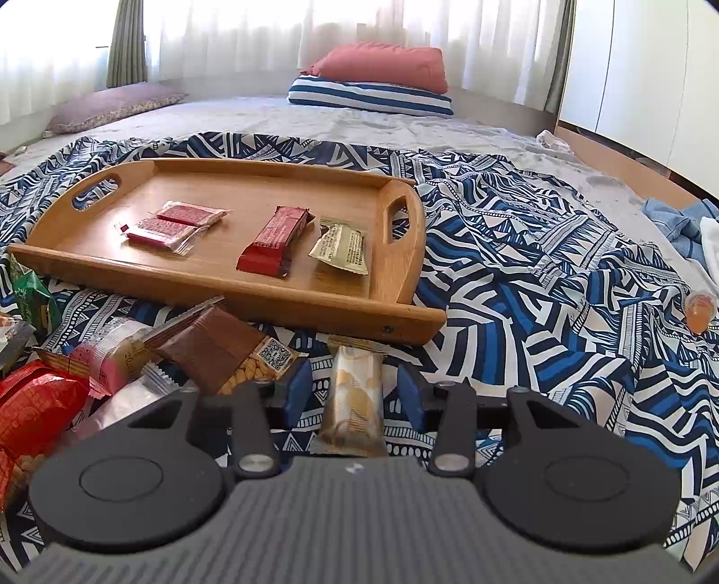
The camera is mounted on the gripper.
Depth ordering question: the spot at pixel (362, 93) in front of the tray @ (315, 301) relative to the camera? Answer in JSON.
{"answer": false}

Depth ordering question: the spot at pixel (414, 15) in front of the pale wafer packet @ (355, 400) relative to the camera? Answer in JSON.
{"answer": false}

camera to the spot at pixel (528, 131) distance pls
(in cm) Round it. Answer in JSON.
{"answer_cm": 145}

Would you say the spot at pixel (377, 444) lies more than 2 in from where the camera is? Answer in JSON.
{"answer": true}

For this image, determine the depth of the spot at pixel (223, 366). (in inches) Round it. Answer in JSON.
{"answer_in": 6}

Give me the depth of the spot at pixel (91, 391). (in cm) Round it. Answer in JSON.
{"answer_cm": 11}

